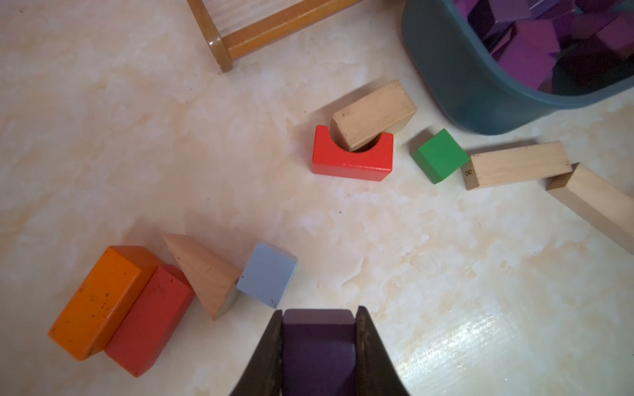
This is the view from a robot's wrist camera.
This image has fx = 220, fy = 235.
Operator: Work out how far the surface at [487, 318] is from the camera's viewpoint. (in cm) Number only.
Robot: 16.4
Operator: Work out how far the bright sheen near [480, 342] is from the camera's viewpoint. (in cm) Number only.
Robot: 16.1
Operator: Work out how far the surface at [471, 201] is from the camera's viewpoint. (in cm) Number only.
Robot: 18.1
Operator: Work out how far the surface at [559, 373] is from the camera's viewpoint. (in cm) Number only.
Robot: 15.7
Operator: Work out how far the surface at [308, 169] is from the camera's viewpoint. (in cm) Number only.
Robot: 18.8
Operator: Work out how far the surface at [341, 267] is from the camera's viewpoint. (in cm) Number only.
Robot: 17.2
